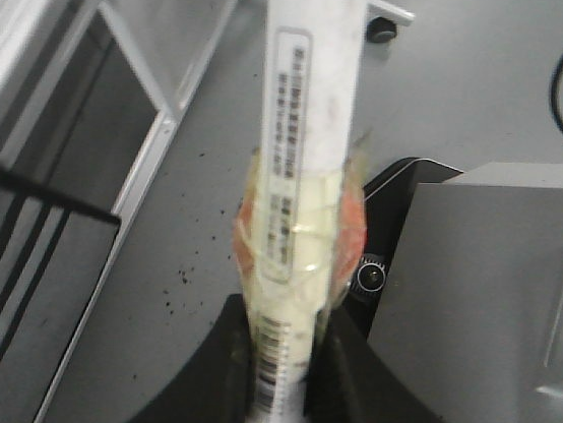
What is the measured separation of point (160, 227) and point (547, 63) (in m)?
0.911

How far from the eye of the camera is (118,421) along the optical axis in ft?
3.146

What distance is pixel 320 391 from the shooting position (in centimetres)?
9.8

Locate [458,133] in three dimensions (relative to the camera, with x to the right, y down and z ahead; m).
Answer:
(0.382, -0.168, 1.076)

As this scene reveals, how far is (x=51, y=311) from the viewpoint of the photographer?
0.475 meters

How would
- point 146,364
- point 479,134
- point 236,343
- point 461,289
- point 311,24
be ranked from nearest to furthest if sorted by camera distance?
point 311,24, point 236,343, point 461,289, point 146,364, point 479,134

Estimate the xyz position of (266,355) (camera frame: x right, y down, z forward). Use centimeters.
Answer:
(-0.3, 2.8, 9.9)

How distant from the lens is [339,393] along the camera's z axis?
8.0 centimetres

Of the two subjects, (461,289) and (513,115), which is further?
(513,115)

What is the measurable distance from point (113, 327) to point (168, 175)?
1.027 feet

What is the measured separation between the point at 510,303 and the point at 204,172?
64.5 centimetres

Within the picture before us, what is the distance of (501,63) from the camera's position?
1.100 metres

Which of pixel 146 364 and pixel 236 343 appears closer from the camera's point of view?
pixel 236 343

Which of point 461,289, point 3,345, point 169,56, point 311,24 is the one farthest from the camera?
point 461,289

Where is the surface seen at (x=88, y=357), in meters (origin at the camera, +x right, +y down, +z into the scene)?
(-0.364, 0.275, 0.970)

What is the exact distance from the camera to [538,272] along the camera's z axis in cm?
54.3

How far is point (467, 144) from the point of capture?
3.524 ft

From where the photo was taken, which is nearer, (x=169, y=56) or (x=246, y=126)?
(x=169, y=56)

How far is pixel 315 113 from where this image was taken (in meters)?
0.075

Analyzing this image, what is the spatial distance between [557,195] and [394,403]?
567mm

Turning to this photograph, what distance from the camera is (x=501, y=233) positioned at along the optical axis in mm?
623

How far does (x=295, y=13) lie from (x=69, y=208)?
1.309ft

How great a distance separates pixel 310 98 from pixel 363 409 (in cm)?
4.6
